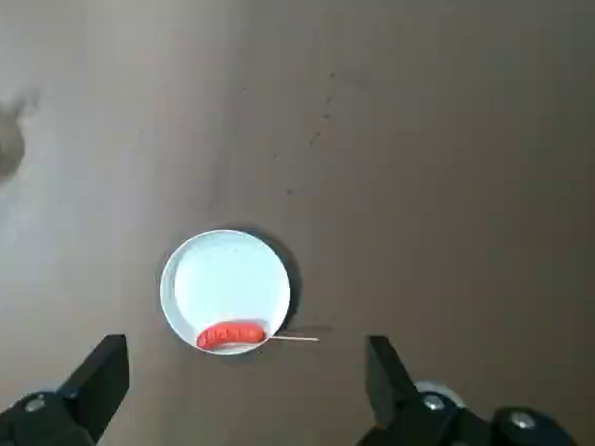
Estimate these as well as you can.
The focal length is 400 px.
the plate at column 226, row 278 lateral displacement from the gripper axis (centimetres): left by 5.9
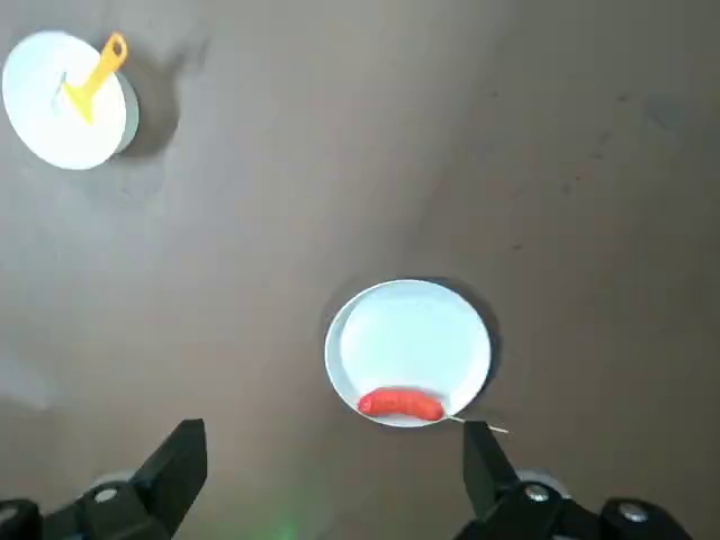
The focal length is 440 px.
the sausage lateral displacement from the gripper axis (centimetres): right by 5.2
